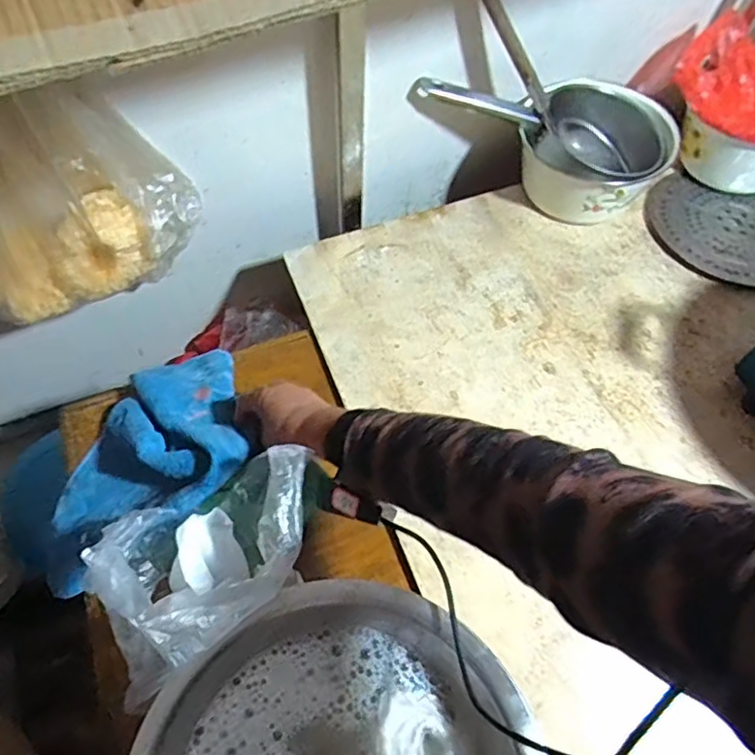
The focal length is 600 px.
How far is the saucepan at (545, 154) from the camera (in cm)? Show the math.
Endpoints: (409, 93), (650, 98)
Physical size ≈ 35.0 cm
Size in pixels = √((650 - 409)² + (98 - 93)²) = 241 px
Depth = focal length · physical size / size in pixels = 600 · 35.0 / 241 = 87.1 cm
